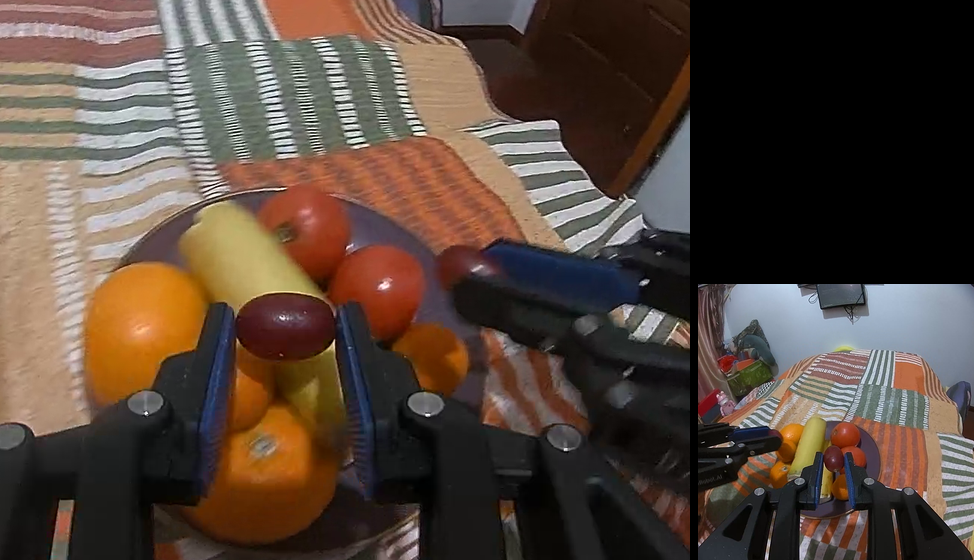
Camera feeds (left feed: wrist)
**Please tell me the depth of the point at column 497, row 31 as seen from the camera. [cm] A rough figure will do. Just the number.**
190

**Would you say the point at column 120, row 451 is behind the dark red grape located at column 285, row 326, depth-wise, from the camera's view? (yes/no)**
No

**Distance from the dark red grape located at column 285, row 326 to the point at column 497, row 31 in cm? A rough figure will do. Just the number.**
226

**What depth would a depth sensor at the camera report for the point at column 493, row 394 in cm? A rough figure will do. Just the number.**
23

**Which one is more in the foreground, the point at column 663, row 393 or the point at column 79, row 34?**
point at column 663, row 393

**Report the depth value at the point at column 11, row 288. [cm] A rough figure will do. Just the number.**
20

**At what distance from the camera does the point at column 402, row 275 appear in cm? A rough figure will do. Just the number.**
21

